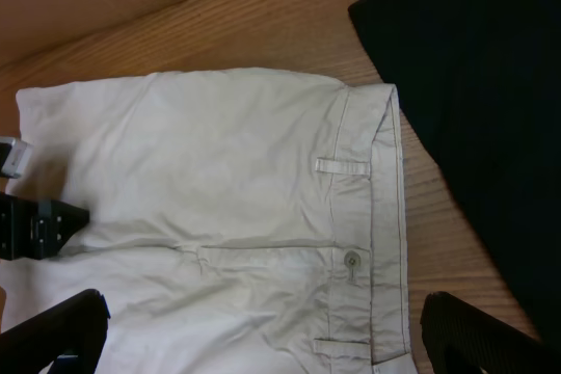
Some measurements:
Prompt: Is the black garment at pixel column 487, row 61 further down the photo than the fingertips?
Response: No.

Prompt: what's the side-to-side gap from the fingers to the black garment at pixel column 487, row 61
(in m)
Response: Probably 0.211 m right.

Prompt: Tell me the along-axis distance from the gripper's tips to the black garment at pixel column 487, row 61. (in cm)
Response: 26.8 cm along the approach axis.

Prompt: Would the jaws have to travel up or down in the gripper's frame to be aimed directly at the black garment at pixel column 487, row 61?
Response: Shift up.

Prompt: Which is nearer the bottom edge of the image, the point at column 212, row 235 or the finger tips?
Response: The finger tips are closer to the bottom edge than the point at column 212, row 235.

